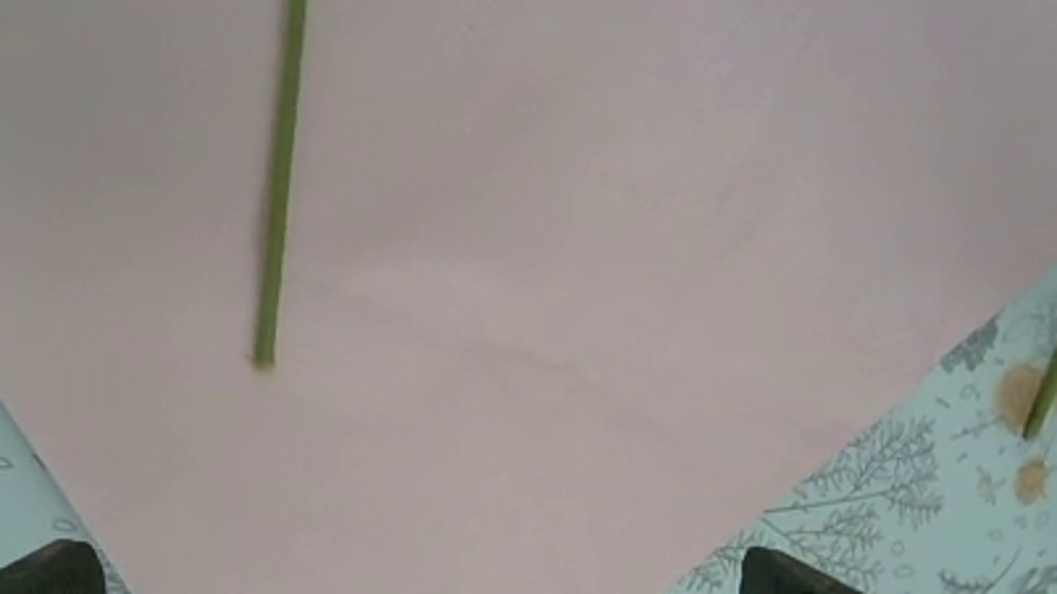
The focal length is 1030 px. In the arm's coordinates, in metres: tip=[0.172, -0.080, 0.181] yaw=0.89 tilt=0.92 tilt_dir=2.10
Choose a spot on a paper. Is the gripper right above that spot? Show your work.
Paper: pixel (700, 106)
Going straight down, the gripper lands at: (181, 483)
Gap right in the picture ≈ 0.184 m
Gap up in the picture ≈ 0.130 m
Picture right, in the arm's axes = (cos(yaw), sin(yaw)) = (cos(0.89), sin(0.89)) = (0.629, 0.777)
Picture up, in the arm's axes = (-sin(yaw), cos(yaw)) = (-0.777, 0.629)
Move = gap right × picture right + gap up × picture up = 0.184 × (0.629, 0.777) + 0.130 × (-0.777, 0.629) = (0.015, 0.225) m
Goal = tip + move = (0.172, -0.080) + (0.015, 0.225) = (0.187, 0.145) m
Distance to move = √(0.015² + 0.225²) = 0.225 m
Lined up (within 0.02 m)? 0.225 ≥ 0.02, so no
